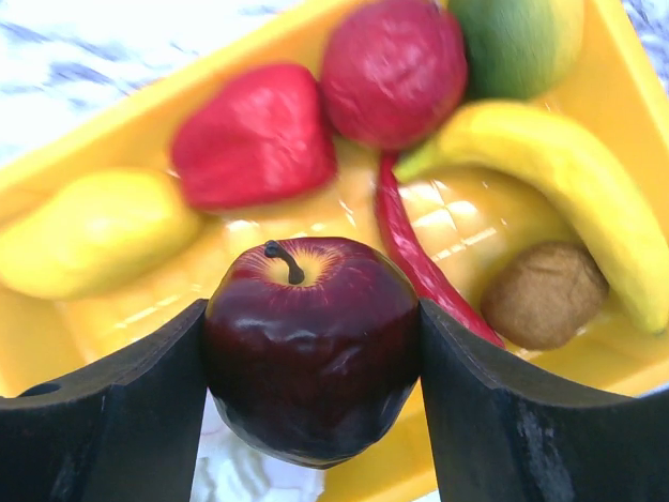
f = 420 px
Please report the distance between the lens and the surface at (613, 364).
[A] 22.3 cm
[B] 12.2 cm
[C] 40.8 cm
[A] 22.3 cm
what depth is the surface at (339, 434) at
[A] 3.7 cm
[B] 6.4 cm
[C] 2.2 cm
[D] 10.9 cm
[D] 10.9 cm
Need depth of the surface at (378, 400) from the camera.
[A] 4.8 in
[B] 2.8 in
[B] 2.8 in
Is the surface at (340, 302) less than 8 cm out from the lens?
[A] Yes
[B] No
[B] No
